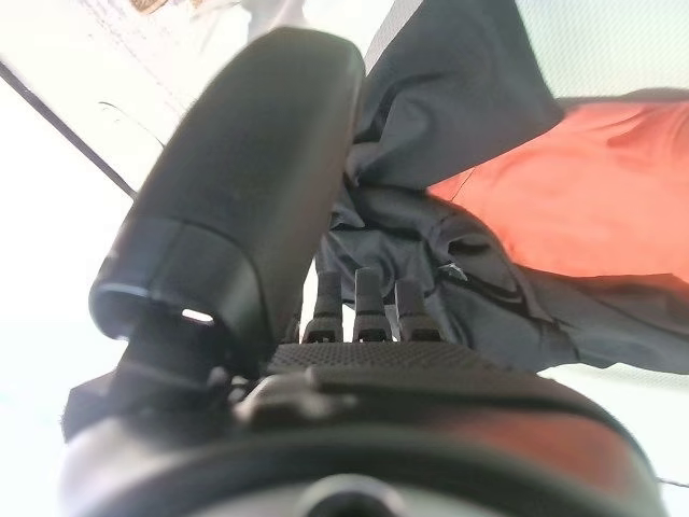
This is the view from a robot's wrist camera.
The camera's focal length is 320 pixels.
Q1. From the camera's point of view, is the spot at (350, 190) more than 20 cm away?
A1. yep

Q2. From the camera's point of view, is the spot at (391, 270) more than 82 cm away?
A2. nope

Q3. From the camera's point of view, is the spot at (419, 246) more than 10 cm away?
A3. yep

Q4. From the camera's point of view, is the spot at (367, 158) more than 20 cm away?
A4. yep

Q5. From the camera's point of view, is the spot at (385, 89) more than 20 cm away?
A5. yep

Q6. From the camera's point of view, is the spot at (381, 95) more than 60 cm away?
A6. nope

